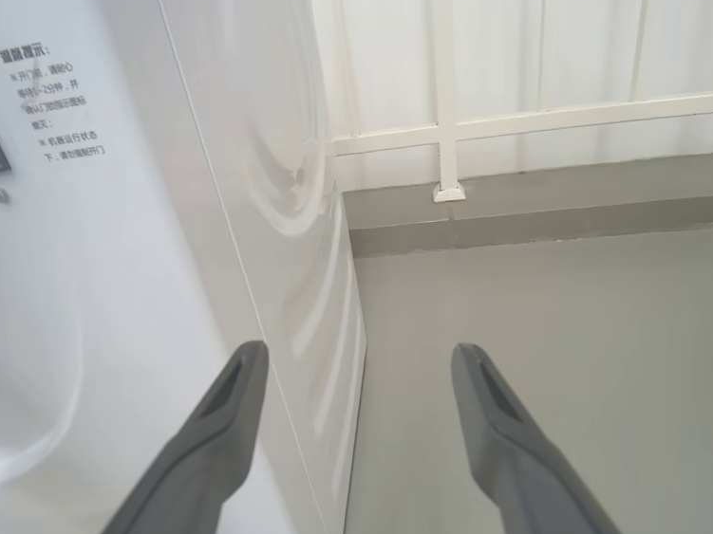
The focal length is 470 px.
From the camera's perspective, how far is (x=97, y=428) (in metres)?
0.29

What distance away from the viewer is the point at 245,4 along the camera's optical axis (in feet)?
1.08

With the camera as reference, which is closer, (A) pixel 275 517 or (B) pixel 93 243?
(B) pixel 93 243

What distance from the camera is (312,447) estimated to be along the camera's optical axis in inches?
15.81

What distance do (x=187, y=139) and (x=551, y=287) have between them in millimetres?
788

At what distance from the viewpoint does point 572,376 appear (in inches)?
26.24

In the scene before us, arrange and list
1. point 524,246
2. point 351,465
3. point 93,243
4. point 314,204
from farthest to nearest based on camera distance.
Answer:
point 524,246, point 351,465, point 314,204, point 93,243

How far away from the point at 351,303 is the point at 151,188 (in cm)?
47.7

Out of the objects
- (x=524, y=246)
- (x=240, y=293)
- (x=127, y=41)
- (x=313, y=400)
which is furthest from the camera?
(x=524, y=246)

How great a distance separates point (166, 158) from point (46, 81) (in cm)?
5.3

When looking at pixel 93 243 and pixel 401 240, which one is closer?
pixel 93 243

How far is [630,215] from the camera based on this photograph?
39.01 inches

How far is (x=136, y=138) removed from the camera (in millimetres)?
201

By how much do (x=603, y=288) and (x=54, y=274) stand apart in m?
0.86

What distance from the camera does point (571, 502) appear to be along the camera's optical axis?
6.7cm

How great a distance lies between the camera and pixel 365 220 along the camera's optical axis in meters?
1.10

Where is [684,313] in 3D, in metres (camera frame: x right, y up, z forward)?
(0.529, -0.075, 0.755)

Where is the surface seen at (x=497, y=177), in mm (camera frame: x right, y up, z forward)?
(358, 227, 1241)

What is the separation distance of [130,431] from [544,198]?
1.00 metres

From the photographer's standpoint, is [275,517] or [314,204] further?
[314,204]

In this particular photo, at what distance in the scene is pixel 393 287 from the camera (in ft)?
3.14

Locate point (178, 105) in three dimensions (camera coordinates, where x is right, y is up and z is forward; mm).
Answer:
(-85, 76, 227)

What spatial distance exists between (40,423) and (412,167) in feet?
3.37
